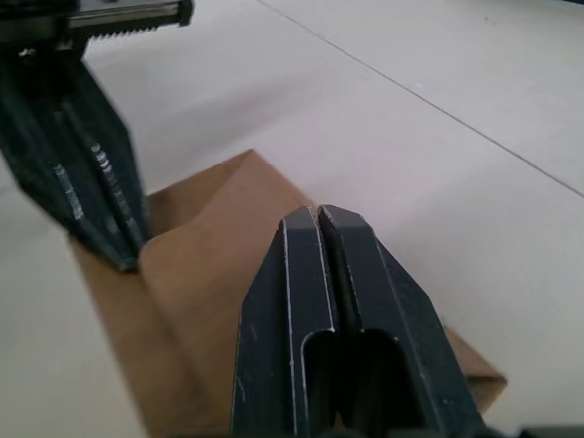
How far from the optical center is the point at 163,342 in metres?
0.097

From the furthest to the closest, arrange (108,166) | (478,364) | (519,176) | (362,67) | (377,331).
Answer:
(362,67) → (519,176) → (108,166) → (478,364) → (377,331)

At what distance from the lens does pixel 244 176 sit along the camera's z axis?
13.0 centimetres

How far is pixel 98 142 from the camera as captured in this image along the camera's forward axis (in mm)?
111

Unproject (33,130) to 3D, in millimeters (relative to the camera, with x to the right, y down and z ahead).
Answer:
(-71, -24, 106)

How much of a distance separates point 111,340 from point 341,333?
71mm

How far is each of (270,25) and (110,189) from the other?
0.303 meters

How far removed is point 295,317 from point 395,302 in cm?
1.6

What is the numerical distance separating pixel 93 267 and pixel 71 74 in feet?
0.193

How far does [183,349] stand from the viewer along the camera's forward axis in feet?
0.308

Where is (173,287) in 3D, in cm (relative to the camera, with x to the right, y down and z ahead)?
(-3.1, 1.8, 10.6)

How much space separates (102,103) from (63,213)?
37mm

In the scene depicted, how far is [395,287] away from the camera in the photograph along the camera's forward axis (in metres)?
0.069

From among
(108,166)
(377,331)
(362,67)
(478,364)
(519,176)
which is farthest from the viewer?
(362,67)

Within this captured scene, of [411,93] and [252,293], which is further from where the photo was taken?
[411,93]

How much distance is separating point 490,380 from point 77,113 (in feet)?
0.405

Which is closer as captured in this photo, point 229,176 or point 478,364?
point 478,364

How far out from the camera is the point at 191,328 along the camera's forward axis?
3.81 inches

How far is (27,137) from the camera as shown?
104 mm

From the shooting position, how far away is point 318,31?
347 millimetres

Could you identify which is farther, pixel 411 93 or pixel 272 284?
pixel 411 93

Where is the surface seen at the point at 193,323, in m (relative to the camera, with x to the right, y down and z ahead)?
(-0.024, 0.025, 0.098)

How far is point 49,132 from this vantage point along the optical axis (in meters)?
0.109
